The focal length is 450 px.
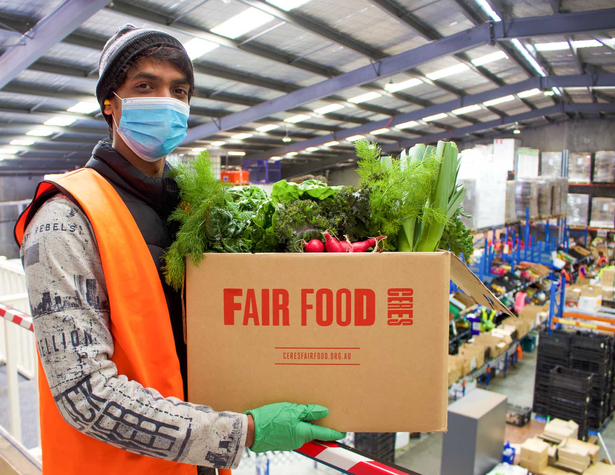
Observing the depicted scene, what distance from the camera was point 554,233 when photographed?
9633 millimetres

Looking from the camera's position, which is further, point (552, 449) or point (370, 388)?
point (552, 449)

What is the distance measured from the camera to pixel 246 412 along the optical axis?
1.08 metres

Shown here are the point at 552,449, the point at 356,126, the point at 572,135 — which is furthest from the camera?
the point at 572,135

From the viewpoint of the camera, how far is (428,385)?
3.63 feet

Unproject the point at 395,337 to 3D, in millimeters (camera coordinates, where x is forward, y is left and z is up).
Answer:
(1091, -213, -243)

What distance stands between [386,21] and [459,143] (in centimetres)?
1446

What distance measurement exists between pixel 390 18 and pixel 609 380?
5815 millimetres

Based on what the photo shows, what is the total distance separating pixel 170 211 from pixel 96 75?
21.8ft

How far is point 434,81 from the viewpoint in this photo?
33.2 feet

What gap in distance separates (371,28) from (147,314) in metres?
6.57

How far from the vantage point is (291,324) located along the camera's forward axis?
109 cm

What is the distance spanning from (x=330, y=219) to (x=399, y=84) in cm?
959

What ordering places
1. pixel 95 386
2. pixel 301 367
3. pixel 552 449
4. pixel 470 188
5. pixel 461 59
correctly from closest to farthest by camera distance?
pixel 95 386, pixel 301 367, pixel 552 449, pixel 470 188, pixel 461 59

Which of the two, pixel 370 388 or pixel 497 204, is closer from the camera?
pixel 370 388

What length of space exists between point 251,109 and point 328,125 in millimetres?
4142

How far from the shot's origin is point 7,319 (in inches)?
90.4

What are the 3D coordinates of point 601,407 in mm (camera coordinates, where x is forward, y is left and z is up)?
(5875, -3839, -2214)

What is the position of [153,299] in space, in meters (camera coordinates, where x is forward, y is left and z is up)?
(1.06, 0.36, -0.15)

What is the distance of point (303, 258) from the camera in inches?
41.9

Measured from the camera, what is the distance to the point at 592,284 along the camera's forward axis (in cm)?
903

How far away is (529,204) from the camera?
770 cm
